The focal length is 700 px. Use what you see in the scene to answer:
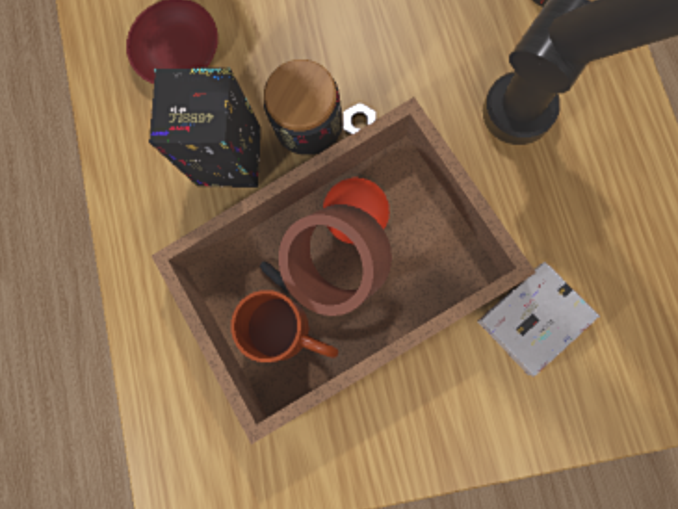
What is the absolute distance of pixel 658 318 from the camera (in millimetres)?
721

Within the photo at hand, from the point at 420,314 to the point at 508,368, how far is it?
97 millimetres

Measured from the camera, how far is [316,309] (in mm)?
665

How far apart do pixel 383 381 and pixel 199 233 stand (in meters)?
0.236

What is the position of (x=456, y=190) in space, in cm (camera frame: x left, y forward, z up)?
(-11.3, 69.6, 6.3)

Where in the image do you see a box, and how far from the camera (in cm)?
[205,127], 58.8 cm

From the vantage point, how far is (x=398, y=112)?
0.683 meters

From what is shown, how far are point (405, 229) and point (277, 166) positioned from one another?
15.3 centimetres

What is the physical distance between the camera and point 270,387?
0.727 metres

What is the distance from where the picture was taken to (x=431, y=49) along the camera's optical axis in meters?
0.767

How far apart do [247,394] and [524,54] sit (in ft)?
1.304

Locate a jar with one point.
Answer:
(303, 106)

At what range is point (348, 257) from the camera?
740 millimetres

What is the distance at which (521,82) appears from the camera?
63.9cm

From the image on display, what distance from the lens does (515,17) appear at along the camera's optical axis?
767 millimetres

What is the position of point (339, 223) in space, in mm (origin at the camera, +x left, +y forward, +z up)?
(0, 632, 28)
